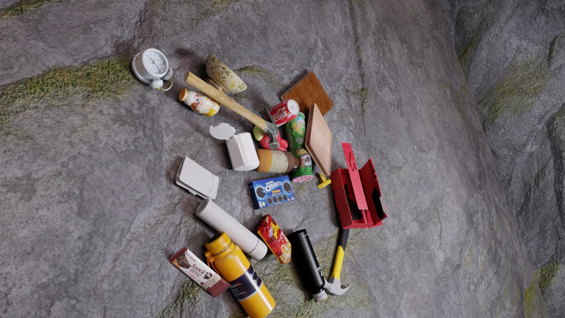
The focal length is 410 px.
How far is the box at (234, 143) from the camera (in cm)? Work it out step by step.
Opposite edges: (222, 122), (253, 169)
Actual size across the line of sight ≈ 15.5 cm
Apparent size = √((253 − 222)² + (169 − 122)²) = 56 px
Depth = focal length × actual size ÷ apparent size = 410 × 15.5 ÷ 56 = 113.5 cm
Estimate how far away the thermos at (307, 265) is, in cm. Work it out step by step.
Opposite edges: (294, 232), (320, 301)
Actual size across the line of sight ≈ 22.1 cm
Apparent size = √((320 − 294)² + (301 − 232)²) = 74 px
Depth = focal length × actual size ÷ apparent size = 410 × 22.1 ÷ 74 = 122.4 cm
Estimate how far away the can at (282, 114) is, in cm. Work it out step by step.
Opposite edges: (272, 118), (298, 104)
Actual size across the line of sight ≈ 9.3 cm
Apparent size = √((298 − 272)² + (118 − 104)²) = 30 px
Depth = focal length × actual size ÷ apparent size = 410 × 9.3 ÷ 30 = 127.1 cm
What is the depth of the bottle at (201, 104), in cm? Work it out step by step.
Opposite edges: (179, 93), (217, 111)
Actual size across the line of sight ≈ 11.6 cm
Apparent size = √((217 − 179)² + (111 − 93)²) = 42 px
Depth = focal length × actual size ÷ apparent size = 410 × 11.6 ÷ 42 = 113.2 cm
